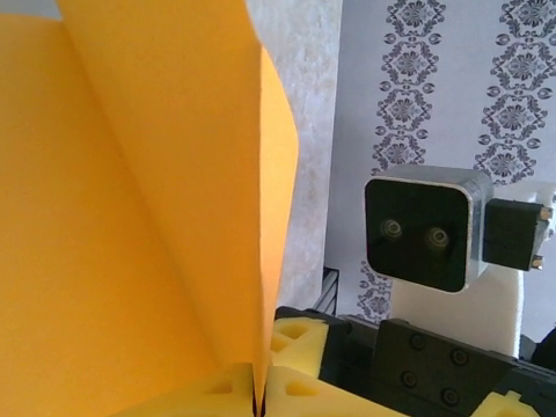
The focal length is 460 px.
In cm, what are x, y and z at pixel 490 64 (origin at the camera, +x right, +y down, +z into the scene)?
(25.8, -17.5, 56.9)

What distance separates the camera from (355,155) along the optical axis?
2.162 feet

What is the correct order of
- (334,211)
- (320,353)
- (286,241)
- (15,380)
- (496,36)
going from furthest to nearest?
(334,211)
(496,36)
(286,241)
(320,353)
(15,380)

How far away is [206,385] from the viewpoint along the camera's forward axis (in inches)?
3.08

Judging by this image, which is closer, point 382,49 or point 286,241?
point 286,241

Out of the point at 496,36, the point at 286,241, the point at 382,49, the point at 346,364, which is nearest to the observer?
the point at 346,364

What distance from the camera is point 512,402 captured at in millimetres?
133

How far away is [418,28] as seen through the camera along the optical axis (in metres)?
0.586

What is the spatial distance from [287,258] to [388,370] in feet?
1.022

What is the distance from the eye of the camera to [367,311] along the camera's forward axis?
72.3 cm

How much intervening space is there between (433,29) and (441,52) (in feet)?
0.099

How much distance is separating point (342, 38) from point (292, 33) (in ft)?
0.768

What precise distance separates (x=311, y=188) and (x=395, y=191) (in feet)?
1.203

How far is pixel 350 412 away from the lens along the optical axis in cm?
6.9

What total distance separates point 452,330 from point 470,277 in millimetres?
32

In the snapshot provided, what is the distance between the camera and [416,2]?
0.579 metres

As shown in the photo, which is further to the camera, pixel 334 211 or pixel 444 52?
pixel 334 211

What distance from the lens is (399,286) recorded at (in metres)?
0.187

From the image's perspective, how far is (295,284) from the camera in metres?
0.531

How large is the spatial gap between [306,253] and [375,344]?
367 millimetres

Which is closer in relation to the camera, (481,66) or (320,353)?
(320,353)

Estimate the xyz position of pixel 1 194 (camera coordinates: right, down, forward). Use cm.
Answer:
(-9.1, -0.5, 14.5)

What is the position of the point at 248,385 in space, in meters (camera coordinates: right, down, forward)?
(-0.005, 0.031, 0.079)
